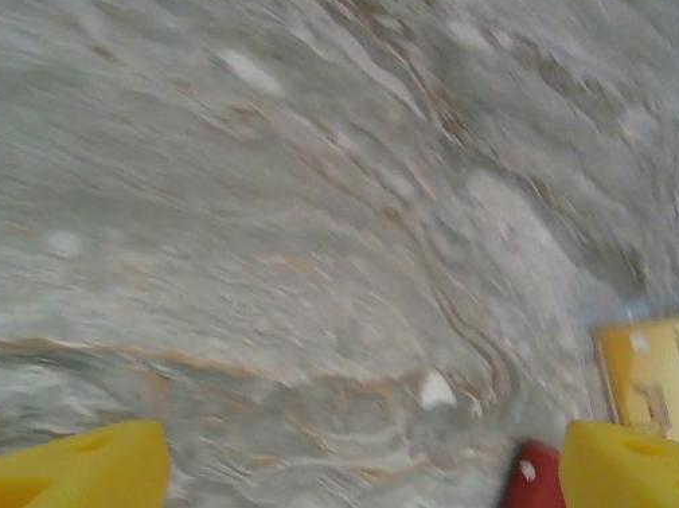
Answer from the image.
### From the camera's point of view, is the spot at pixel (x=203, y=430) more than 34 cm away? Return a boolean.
false

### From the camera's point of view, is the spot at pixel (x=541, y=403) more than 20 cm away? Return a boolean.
true

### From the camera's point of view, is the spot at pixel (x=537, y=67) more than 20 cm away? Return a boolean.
true

